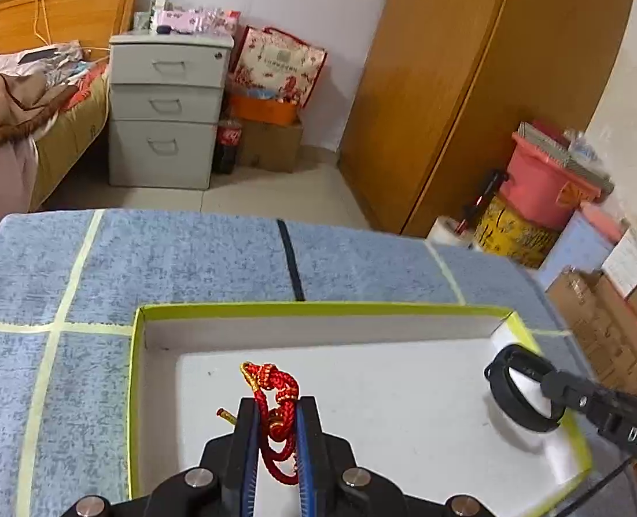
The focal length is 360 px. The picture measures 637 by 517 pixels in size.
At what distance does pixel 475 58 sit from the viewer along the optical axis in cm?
79.9

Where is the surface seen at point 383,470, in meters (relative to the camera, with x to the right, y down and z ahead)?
(0.037, 0.109, 0.161)

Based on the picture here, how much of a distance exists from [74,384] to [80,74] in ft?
4.16

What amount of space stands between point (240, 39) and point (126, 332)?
1425 mm

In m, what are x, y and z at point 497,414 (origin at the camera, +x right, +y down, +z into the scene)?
(0.132, 0.105, 0.215)

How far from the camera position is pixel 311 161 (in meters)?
1.77

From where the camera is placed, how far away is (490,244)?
1.04 metres

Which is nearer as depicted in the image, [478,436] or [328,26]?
[478,436]

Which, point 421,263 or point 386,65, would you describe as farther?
point 386,65

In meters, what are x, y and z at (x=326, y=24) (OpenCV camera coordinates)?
(0.071, -1.067, 1.361)

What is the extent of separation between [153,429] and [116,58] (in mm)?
1159

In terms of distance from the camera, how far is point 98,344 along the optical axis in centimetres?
16.6

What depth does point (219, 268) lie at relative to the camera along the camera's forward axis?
243 millimetres

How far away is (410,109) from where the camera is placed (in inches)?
44.00

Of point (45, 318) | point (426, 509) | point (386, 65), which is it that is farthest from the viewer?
point (386, 65)

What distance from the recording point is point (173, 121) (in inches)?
42.40

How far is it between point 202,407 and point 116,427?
46 mm

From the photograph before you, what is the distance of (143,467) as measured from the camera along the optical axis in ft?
0.39

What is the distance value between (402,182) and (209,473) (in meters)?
1.17

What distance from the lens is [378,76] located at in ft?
4.47

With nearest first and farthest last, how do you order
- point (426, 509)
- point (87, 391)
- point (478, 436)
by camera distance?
point (426, 509), point (87, 391), point (478, 436)

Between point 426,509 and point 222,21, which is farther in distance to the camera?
point 222,21

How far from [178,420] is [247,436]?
0.09 meters
